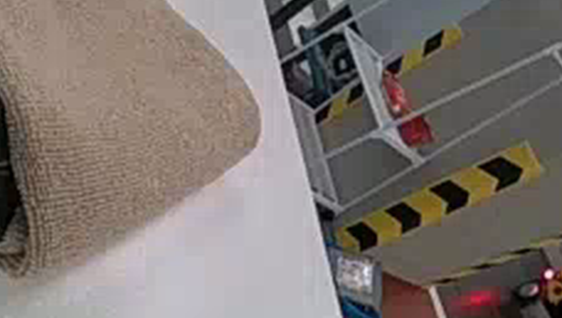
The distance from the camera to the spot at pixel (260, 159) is thirty-eight centimetres.
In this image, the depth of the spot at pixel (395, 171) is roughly two hundred nineteen centimetres.
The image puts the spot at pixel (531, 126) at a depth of one hundred ninety-six centimetres.
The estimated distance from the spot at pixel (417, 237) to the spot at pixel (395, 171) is thirty-one centimetres.
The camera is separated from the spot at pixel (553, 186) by two hundred ten centimetres.
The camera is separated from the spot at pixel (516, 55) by two hundred nine centimetres.
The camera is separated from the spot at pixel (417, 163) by two hundred eight centimetres.
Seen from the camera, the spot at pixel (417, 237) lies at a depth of two hundred twenty-eight centimetres.
